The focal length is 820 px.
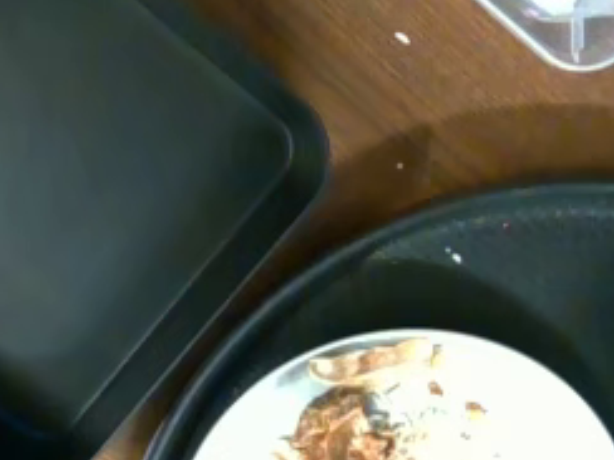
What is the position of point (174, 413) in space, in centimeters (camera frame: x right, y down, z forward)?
(-5.3, 7.3, 32.3)

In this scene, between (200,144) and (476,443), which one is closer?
(200,144)

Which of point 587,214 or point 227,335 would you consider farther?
point 587,214

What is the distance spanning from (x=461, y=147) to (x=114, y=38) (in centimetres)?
14.5

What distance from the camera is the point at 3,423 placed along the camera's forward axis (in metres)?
0.334

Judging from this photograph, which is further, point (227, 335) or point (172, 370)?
point (172, 370)

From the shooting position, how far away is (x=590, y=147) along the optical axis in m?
0.340

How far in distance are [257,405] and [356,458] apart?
4.7 centimetres

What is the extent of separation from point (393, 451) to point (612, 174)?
0.143 meters

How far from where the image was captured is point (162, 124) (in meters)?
0.322

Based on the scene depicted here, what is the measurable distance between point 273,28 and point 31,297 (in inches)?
5.77

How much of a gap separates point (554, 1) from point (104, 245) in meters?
0.202

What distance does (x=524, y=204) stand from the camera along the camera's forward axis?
1.086 feet

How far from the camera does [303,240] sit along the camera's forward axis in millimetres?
336

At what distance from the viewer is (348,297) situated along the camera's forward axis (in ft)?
1.103

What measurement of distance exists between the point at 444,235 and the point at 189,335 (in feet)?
0.358

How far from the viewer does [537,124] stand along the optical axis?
33.7 centimetres

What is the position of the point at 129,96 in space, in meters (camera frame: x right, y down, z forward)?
(-0.071, -0.053, 0.319)

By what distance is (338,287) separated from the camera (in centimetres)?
33.3

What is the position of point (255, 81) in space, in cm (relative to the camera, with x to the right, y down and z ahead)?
(-2.1, -5.8, 31.8)

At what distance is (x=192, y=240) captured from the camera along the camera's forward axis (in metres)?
0.331
